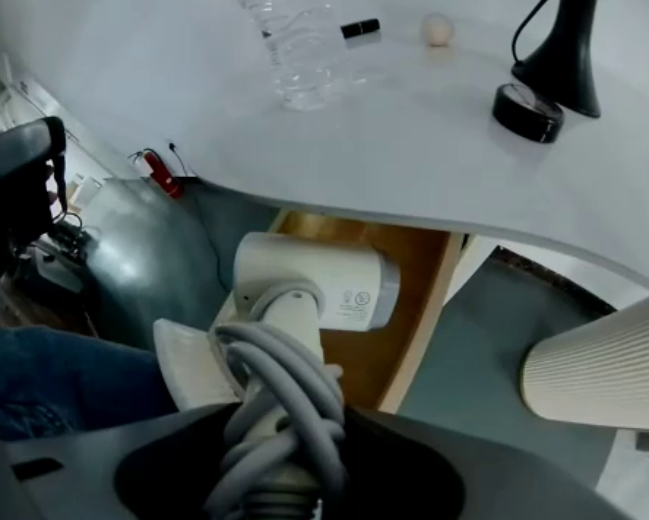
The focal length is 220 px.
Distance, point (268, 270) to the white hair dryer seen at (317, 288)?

1.2in

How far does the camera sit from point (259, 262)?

5.0in

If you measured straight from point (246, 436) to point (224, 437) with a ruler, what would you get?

0.4in

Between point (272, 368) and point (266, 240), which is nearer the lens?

point (272, 368)

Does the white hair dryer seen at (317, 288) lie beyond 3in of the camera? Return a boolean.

true

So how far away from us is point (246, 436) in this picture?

2.5in

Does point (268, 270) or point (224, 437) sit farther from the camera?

point (268, 270)

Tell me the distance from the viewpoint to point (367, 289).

5.3in

